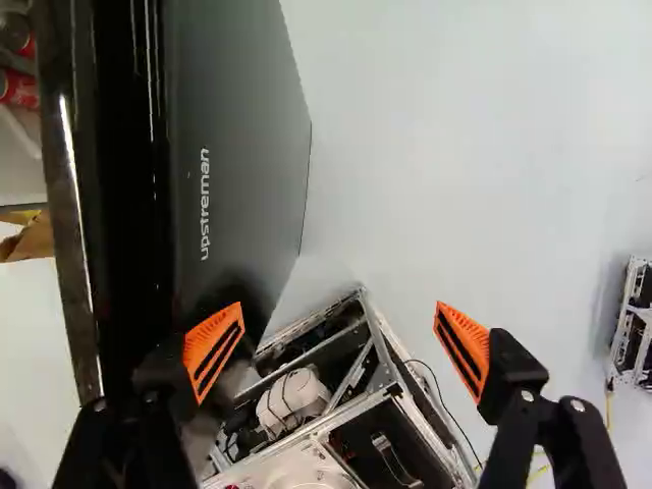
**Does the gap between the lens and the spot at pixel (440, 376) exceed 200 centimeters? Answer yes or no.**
no

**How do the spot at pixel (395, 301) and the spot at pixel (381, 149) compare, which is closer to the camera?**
spot at pixel (381, 149)

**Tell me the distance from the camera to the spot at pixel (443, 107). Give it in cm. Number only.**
82.5

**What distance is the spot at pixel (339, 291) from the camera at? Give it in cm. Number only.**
96.8

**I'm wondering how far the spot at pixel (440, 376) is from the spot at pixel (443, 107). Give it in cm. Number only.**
109.0

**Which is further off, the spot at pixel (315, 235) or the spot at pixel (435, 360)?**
spot at pixel (435, 360)

